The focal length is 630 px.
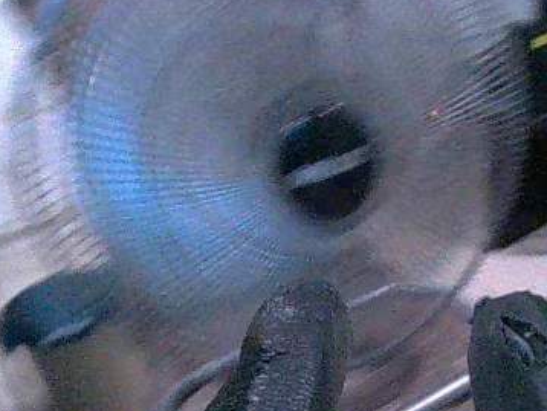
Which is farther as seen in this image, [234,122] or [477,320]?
[234,122]

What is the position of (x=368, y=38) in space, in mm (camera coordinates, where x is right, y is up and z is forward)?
(74, 126, 485)

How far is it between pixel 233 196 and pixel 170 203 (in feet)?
0.15

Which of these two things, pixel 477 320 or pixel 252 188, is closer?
pixel 477 320

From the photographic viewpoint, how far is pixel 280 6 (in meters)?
0.46

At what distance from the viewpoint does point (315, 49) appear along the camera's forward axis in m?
0.47

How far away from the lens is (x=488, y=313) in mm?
80

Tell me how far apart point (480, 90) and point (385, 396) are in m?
0.32

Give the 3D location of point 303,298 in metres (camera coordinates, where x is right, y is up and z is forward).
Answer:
(0.004, -0.014, 0.091)

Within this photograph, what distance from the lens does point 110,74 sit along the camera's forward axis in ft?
1.45

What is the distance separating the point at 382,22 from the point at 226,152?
15.6 cm

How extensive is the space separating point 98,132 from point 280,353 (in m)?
0.39

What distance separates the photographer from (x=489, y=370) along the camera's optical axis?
7.7 centimetres

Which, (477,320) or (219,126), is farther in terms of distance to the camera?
(219,126)

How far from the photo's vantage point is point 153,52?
0.45 metres

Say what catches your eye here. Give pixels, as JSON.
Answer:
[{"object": "blue standing fan", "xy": [278, 170]}]

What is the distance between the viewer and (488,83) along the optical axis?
50.4 centimetres

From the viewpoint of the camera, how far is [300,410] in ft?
0.20
